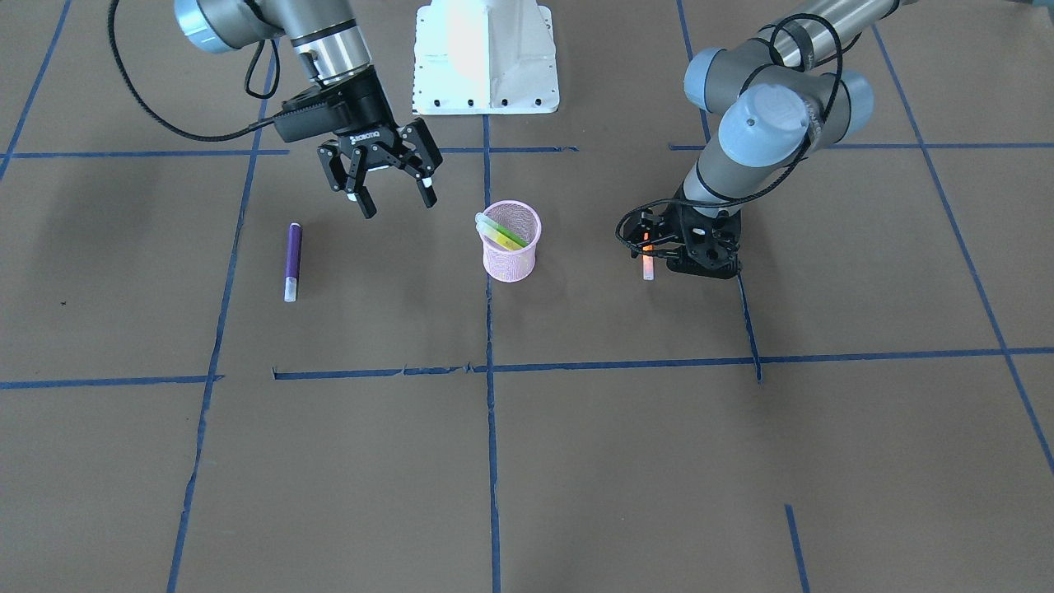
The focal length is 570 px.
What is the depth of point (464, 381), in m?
0.82
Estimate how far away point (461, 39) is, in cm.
99.0
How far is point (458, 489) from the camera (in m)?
0.77
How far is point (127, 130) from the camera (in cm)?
98.2
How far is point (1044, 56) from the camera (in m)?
1.15
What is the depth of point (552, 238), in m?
0.93
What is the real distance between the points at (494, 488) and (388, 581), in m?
0.17
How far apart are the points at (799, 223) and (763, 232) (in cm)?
6.6
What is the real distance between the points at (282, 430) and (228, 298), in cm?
22.7
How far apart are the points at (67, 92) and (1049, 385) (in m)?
1.69
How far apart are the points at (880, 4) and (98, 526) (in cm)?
121.0
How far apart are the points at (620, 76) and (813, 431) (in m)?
0.71
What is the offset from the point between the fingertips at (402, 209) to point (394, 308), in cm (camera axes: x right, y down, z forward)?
-4.4, 12.9, 13.9
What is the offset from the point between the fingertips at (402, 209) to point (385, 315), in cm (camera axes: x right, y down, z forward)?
-5.4, 14.0, 13.0
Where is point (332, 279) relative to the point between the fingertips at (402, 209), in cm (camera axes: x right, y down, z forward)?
-14.2, 8.4, 15.1
